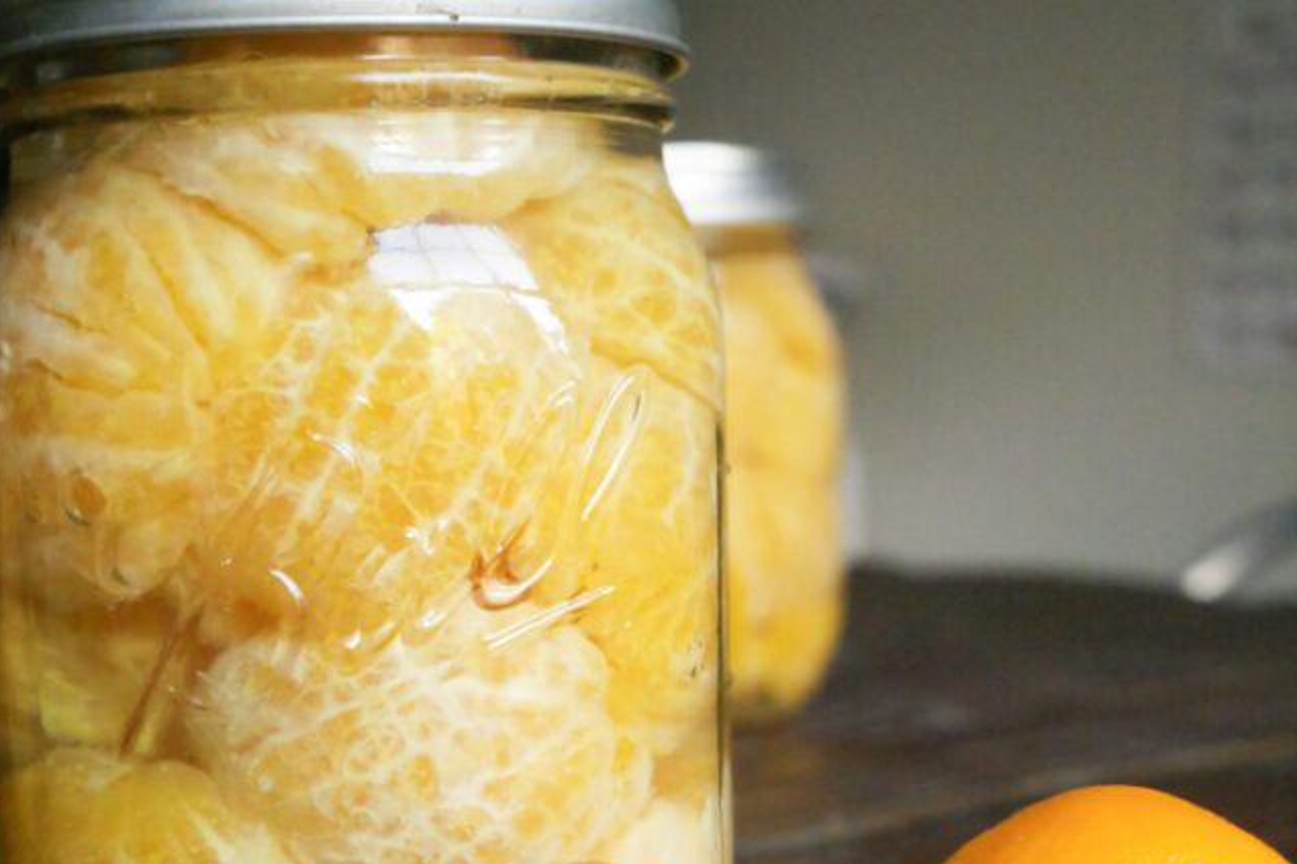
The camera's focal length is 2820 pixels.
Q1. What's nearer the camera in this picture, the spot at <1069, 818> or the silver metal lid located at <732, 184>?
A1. The spot at <1069, 818>.

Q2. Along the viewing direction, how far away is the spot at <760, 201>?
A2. 829 mm.

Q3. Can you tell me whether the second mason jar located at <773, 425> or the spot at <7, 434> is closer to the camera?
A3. The spot at <7, 434>.

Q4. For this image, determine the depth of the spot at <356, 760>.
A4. 501 mm.

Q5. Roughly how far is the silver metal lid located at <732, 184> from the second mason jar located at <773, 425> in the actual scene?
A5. 73 mm.

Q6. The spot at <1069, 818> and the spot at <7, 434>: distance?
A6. 208 mm.

